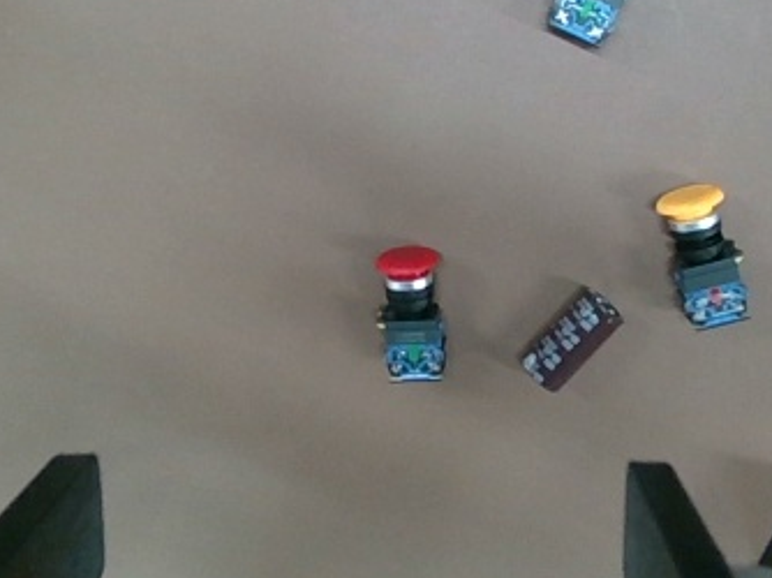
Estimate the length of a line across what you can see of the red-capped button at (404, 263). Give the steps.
Physical size ≈ 3.7 cm
Edges: (375, 263), (438, 263)
Size in the image = 438 - 375 = 63 px
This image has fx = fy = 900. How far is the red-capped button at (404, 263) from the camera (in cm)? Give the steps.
Distance from the camera = focal length * physical size / size in the image = 900 * 3.7 / 63 = 52.9 cm
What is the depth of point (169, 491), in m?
0.599
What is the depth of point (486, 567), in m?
0.586
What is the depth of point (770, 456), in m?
0.557
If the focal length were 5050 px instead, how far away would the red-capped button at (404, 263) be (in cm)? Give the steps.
Distance from the camera = focal length * physical size / size in the image = 5050 * 3.7 / 63 = 296.6 cm
